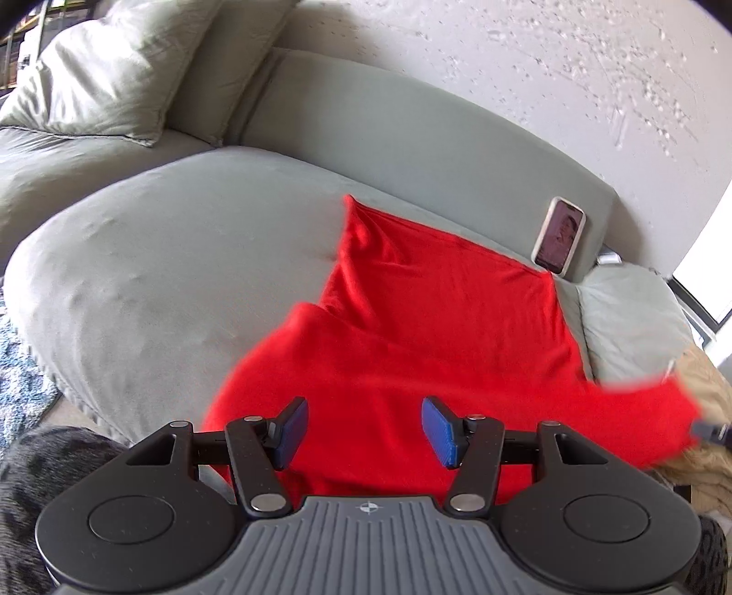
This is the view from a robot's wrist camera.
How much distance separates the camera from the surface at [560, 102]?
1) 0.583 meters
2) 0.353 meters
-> 1
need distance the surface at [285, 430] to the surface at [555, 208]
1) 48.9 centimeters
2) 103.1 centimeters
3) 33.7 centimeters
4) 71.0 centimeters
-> 4
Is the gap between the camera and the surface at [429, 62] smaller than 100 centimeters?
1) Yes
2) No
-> 1
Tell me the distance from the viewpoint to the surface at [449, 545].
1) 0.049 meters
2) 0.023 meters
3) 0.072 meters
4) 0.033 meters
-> 1
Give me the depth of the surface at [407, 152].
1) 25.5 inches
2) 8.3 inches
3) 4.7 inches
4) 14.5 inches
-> 1
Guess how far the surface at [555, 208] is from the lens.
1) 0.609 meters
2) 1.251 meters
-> 1
